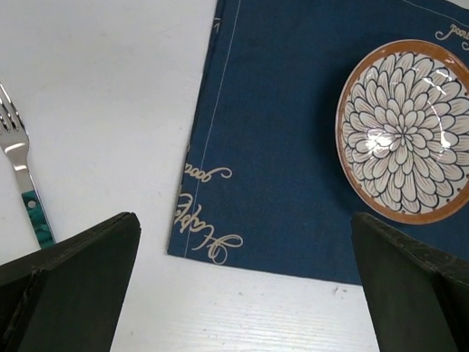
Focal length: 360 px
- need to line the fingers up with the fork, which way, left or right?
(1) left
(2) right
- 1
- how far ahead of the gripper tips is the blue cloth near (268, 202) along its axis
(1) 0.064 m
(2) 0.678 m
(3) 0.140 m
(4) 0.308 m
- 3
- How far do the fingertips need to slide left or right to match up with the blue cloth?
- Right 0.018 m.
- How far does the hand need to go straight ahead to be even with the fork?
(1) 0.037 m
(2) 0.076 m
(3) 0.018 m
(4) 0.157 m
- 4
